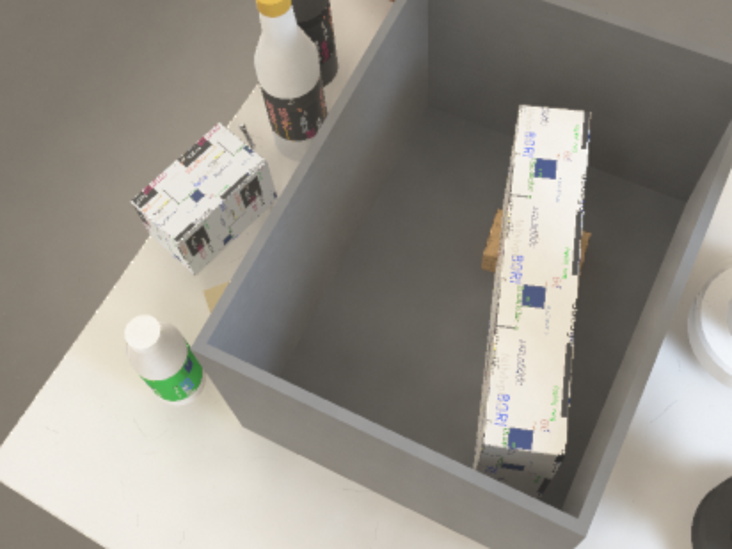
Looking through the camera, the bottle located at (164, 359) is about 80.2 cm away.
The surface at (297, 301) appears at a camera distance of 85.2 cm.
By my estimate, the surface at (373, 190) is 94.6 cm from the camera.
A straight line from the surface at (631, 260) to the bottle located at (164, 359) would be 45.5 cm long.
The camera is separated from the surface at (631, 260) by 92.5 cm.
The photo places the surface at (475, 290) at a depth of 92.1 cm.
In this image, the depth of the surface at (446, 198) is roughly 96.4 cm.
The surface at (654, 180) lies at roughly 93.9 cm from the camera.
